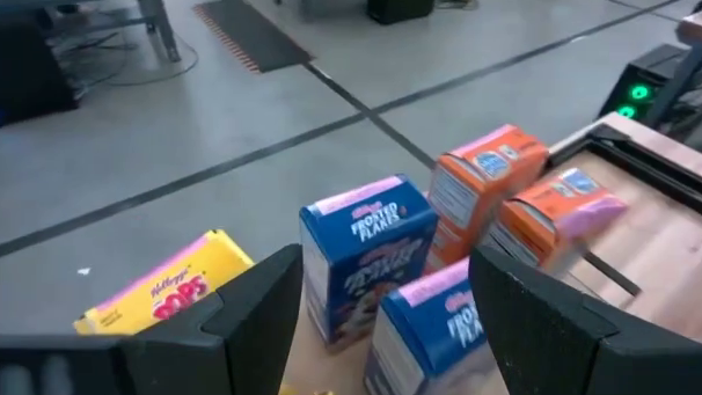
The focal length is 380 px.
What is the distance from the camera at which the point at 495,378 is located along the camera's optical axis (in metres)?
0.267

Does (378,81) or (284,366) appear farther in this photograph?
(378,81)

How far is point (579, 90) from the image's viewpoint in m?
2.646

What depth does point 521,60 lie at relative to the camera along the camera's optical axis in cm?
295.3

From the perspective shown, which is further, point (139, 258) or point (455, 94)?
point (455, 94)

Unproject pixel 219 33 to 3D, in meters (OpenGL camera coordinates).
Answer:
(-1.068, 1.339, -3.054)

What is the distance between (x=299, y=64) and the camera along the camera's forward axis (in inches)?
107.85

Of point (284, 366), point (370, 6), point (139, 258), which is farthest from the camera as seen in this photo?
point (370, 6)

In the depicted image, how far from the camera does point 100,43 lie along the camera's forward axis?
2.796 meters

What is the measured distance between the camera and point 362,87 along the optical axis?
2.535 m

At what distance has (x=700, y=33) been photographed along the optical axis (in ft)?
4.206

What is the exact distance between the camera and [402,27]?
333.4cm

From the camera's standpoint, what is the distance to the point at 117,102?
2.288 meters

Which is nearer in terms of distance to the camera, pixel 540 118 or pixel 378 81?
pixel 540 118

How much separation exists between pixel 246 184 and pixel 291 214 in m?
0.303

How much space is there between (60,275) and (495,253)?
5.870ft

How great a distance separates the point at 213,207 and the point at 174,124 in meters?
0.743

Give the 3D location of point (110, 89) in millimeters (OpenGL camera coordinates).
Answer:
(-1519, 681, -2377)

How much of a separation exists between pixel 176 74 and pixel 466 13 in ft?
8.971

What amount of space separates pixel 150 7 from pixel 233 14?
89.7 cm

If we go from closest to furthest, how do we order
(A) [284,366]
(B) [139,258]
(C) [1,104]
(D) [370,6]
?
(A) [284,366], (B) [139,258], (C) [1,104], (D) [370,6]

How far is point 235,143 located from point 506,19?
2981mm

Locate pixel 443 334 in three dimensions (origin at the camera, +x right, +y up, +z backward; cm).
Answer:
(4.0, -6.0, -16.3)
